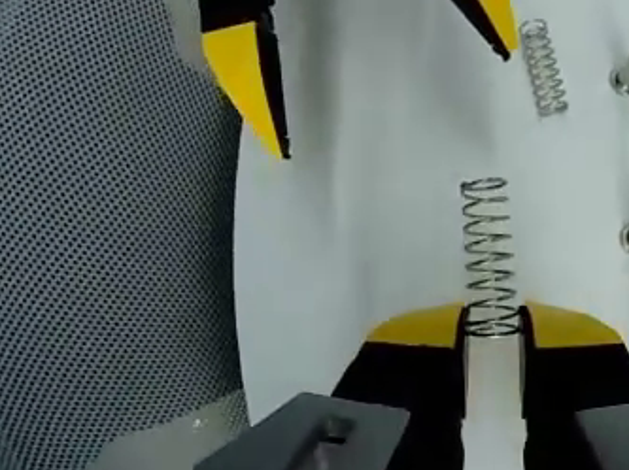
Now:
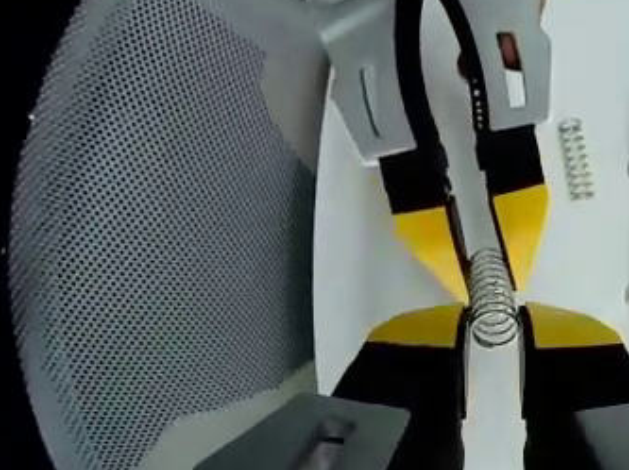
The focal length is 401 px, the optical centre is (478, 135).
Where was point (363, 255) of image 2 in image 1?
[287, 193]
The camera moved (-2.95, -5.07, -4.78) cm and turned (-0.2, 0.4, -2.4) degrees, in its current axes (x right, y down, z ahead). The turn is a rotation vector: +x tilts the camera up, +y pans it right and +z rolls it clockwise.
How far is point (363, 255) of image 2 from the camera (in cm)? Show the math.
In image 1: (287, 193)
Lens distortion: too large to triangulate
Depth ~ 23.9 cm
